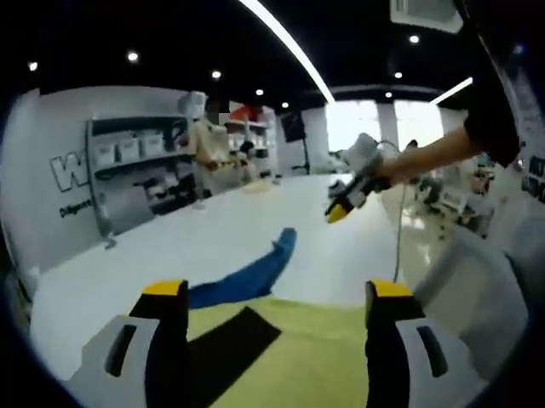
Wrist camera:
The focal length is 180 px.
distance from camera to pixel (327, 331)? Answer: Approximately 16.8 cm
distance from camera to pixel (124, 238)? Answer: Approximately 37.6 cm
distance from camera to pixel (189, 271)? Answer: Approximately 28.0 cm
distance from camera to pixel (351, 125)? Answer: Approximately 339.1 cm
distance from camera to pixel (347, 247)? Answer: Approximately 33.0 cm
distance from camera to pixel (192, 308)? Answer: Approximately 20.0 cm
